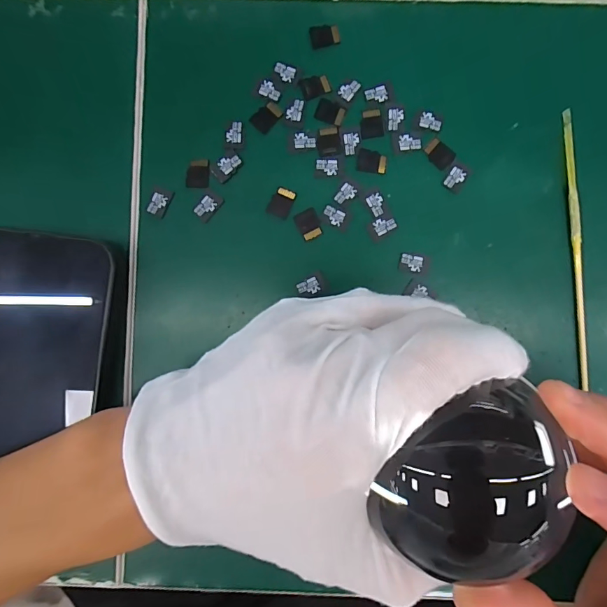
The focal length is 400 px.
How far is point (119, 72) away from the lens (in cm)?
20.9

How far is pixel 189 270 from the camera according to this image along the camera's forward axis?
0.203 m

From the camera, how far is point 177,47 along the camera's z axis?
0.206 metres

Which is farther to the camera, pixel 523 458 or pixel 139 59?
pixel 139 59

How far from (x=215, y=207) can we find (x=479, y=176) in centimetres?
13.6

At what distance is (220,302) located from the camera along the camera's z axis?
0.666 ft

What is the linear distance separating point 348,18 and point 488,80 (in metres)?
0.079

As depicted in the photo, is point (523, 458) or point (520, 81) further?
point (520, 81)

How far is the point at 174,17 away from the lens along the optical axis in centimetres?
20.6

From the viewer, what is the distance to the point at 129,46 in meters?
0.208

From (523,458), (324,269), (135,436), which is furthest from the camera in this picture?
(324,269)

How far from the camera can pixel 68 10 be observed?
0.685 feet

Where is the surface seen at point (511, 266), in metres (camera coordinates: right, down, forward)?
(0.106, -0.019, 0.201)

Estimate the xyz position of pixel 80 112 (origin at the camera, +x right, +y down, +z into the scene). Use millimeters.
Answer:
(-122, -104, 217)

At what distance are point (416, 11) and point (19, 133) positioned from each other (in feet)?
0.726

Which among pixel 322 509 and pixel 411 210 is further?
pixel 411 210

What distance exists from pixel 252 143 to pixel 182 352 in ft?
0.370

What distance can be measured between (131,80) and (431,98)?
0.156 metres

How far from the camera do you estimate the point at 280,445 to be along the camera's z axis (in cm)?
12.2

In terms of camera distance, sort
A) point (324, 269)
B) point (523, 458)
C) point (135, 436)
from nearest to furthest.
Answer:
point (523, 458) → point (135, 436) → point (324, 269)

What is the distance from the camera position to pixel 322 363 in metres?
0.126

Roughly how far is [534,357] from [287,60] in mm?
197

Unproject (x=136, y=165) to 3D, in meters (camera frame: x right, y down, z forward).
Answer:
(-0.086, -0.071, 0.204)
